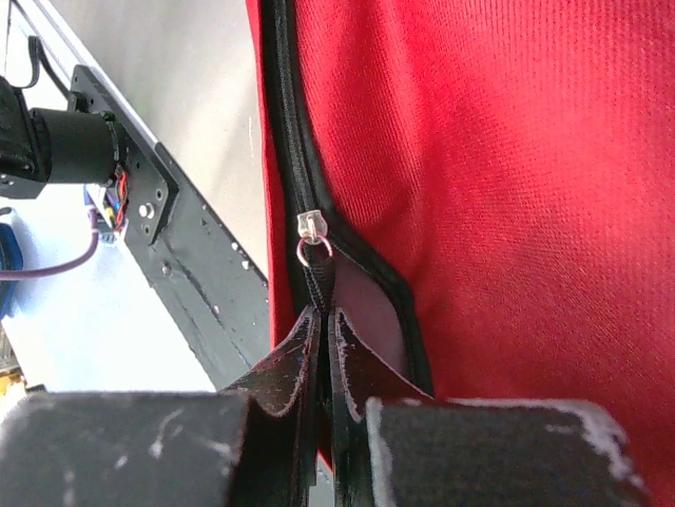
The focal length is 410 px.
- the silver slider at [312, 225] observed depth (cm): 14.5
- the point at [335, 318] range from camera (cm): 12.6
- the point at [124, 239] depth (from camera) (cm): 40.4
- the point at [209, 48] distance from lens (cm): 29.2
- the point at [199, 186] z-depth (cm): 32.5
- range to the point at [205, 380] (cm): 35.3
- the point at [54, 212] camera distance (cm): 52.2
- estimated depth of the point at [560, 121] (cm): 13.6
